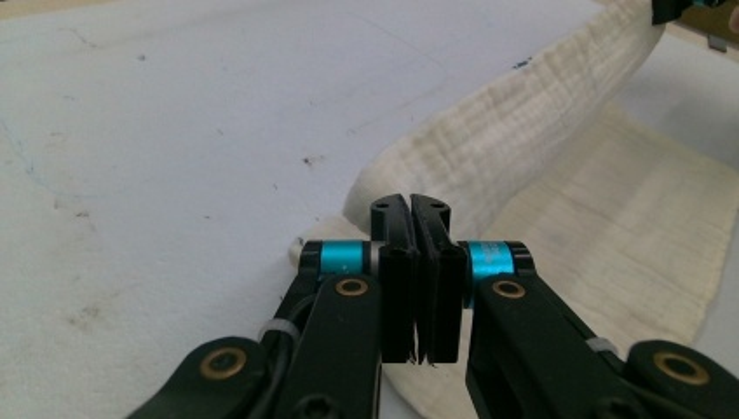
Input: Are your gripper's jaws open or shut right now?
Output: Shut, or nearly so
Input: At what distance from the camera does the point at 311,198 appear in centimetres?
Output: 20.8 centimetres
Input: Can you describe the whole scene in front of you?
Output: My black gripper, with blue fittings and brass-coloured rings, reaches in from the bottom of the view. Beyond it, a cream cloth lies partly flat and partly lifted or folded over on a whitish surface with small stains and marks. A dark object is at the cloth's raised end in the top right corner.
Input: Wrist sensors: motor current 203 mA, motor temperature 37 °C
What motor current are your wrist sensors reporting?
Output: The motor current is 203 mA.
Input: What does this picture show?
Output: A black gripper with bright blue parts is in front of a cream woven cloth on a pale, marked surface.
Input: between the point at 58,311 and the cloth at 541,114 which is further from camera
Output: the cloth at 541,114
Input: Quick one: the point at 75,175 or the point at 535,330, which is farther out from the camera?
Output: the point at 75,175
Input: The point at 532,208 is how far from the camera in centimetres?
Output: 22.8 centimetres
